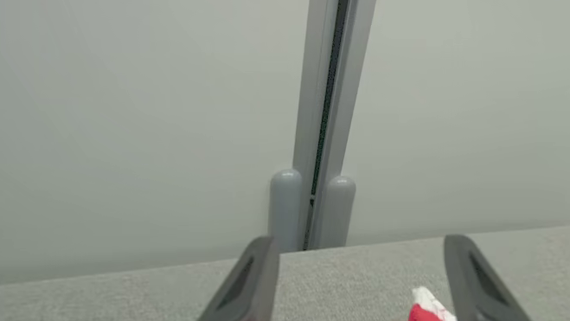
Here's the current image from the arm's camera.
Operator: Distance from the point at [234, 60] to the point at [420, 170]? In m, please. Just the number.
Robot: 0.275
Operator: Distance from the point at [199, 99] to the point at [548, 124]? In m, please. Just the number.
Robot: 0.465
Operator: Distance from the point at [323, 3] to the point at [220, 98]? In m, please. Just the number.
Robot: 0.144
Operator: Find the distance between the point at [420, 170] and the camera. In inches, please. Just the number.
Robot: 22.1
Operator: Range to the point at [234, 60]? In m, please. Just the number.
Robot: 0.463
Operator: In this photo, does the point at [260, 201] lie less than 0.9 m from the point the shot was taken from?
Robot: Yep
